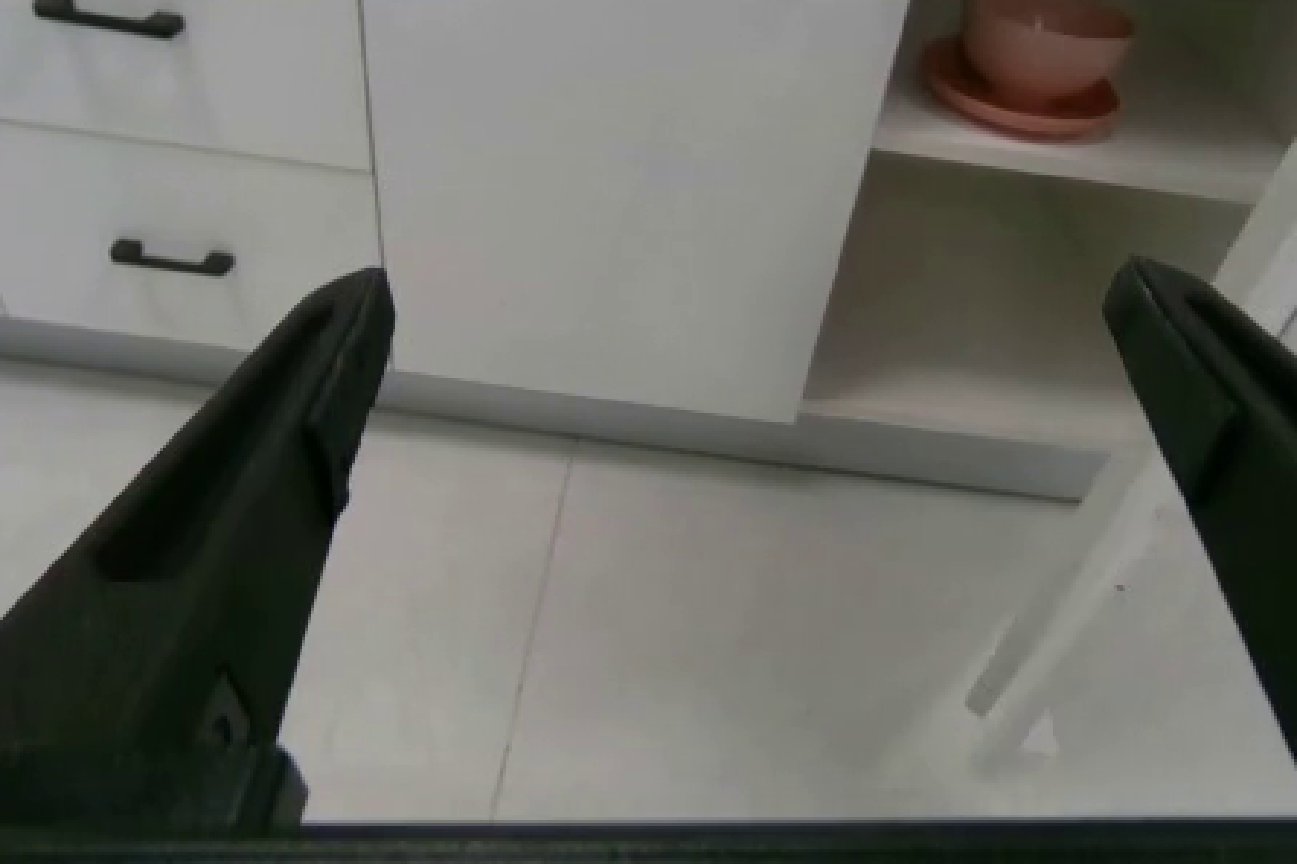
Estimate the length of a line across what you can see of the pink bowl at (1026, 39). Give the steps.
Physical span ≈ 12.2 cm
Opposite edges: (965, 29), (1120, 55)
Span in the image = √((1120 − 965)² + (55 − 29)²) = 157 px
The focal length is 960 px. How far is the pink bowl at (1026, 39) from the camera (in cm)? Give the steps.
Depth = focal length × physical span / span in the image = 960 × 12.2 / 157 = 74.6 cm
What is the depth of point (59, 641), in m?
0.07
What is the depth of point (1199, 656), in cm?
89.3
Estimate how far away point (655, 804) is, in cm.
72.7
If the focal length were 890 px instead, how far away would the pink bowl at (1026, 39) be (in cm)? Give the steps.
Depth = focal length × physical span / span in the image = 890 × 12.2 / 157 = 69.2 cm
